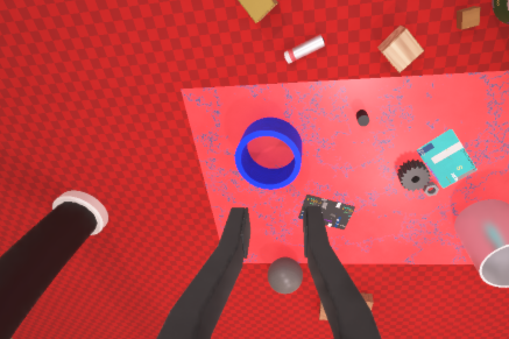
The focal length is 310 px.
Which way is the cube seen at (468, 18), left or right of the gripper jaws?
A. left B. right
B

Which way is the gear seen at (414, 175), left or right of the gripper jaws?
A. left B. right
B

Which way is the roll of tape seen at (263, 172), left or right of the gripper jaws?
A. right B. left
B

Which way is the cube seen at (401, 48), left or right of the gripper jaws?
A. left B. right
B

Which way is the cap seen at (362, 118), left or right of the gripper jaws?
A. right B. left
A

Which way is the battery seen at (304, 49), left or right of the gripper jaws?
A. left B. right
B

